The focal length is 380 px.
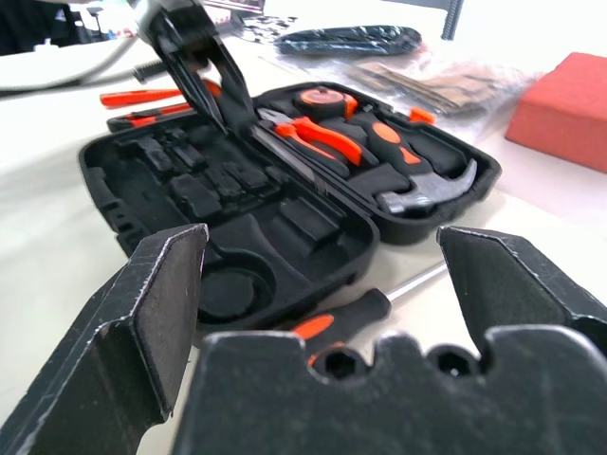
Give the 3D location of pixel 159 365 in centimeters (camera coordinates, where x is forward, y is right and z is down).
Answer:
(6.5, -2.4, 2.4)

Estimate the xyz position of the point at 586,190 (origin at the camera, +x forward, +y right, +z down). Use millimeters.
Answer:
(369, 286, -36)

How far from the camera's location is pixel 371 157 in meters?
0.32

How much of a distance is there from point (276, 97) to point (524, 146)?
280 millimetres

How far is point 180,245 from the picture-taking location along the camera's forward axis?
82 millimetres

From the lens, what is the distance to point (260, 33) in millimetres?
693

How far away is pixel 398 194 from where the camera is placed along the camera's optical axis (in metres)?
0.29

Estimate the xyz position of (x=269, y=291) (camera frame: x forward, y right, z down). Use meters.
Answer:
(0.225, -0.018, 0.039)

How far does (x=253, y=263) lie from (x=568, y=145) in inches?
14.01

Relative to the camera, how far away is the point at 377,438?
40 millimetres

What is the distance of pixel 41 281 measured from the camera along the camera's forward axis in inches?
9.97

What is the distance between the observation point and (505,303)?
0.07 metres

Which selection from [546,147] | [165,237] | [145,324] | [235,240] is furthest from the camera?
[546,147]

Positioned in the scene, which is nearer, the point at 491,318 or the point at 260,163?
the point at 491,318

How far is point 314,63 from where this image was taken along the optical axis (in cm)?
56.6

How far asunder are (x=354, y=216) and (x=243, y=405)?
22.6cm

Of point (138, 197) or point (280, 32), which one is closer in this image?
point (138, 197)

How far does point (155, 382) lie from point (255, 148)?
0.902ft

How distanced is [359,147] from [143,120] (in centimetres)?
21.4

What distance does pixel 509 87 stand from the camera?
49.3 cm

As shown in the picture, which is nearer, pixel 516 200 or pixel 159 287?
pixel 159 287

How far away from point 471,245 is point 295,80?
48.8 cm

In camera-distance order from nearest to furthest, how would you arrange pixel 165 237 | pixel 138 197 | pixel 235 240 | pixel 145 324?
pixel 145 324 → pixel 165 237 → pixel 235 240 → pixel 138 197
